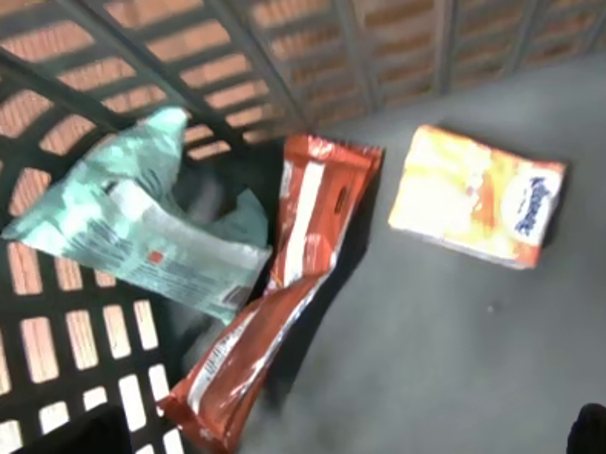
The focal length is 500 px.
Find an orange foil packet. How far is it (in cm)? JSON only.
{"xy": [329, 167], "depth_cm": 26.0}
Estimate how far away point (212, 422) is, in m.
0.243
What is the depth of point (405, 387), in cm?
27.0
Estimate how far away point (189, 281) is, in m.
0.228
